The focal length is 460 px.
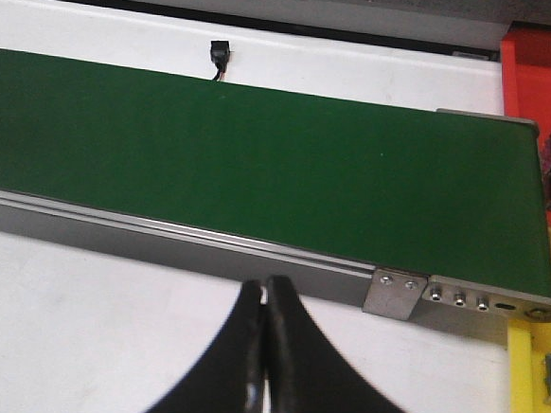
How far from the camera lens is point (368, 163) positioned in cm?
35.0

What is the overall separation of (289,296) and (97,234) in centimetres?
29.1

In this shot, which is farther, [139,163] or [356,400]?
[139,163]

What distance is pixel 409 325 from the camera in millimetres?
352

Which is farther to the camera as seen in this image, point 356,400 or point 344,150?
point 344,150

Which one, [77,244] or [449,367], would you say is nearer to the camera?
[449,367]

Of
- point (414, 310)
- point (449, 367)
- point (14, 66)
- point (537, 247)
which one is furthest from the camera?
point (14, 66)

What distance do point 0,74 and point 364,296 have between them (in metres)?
0.367

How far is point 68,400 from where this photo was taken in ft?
1.064

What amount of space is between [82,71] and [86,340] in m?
0.230

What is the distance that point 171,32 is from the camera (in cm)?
55.2

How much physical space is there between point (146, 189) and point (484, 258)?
23.4 centimetres

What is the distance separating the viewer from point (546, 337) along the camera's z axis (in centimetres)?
34.3

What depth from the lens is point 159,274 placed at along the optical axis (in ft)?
1.238

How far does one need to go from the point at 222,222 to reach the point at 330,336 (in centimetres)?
11.7

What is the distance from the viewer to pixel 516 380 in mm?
303

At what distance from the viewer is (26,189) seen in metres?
0.338

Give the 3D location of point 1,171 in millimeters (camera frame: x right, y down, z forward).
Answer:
(-207, -26, 348)

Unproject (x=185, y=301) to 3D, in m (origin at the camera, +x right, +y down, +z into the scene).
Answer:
(-0.070, 0.074, 0.365)

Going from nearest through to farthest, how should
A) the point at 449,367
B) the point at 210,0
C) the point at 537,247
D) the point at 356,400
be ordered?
the point at 356,400, the point at 537,247, the point at 449,367, the point at 210,0

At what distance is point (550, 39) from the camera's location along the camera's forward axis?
0.479 metres

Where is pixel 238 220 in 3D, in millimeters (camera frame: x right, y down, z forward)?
(-26, 9, 323)

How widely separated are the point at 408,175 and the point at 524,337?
129mm
